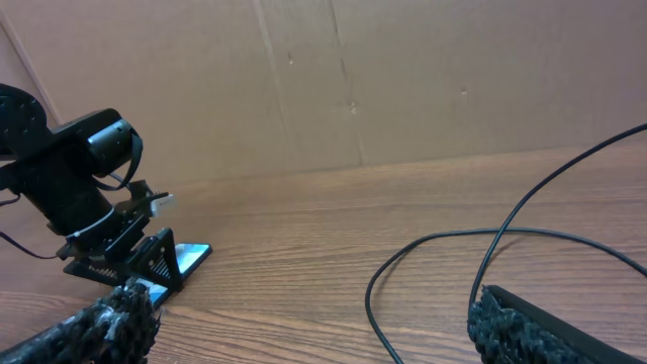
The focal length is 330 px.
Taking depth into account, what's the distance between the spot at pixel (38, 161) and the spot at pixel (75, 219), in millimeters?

71 mm

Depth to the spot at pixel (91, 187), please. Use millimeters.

375 mm

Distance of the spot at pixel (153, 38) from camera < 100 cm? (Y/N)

Y

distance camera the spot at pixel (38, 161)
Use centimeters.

33.4 cm

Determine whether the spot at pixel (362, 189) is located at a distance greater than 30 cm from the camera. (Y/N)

Y

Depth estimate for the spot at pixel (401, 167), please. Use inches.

23.8 in

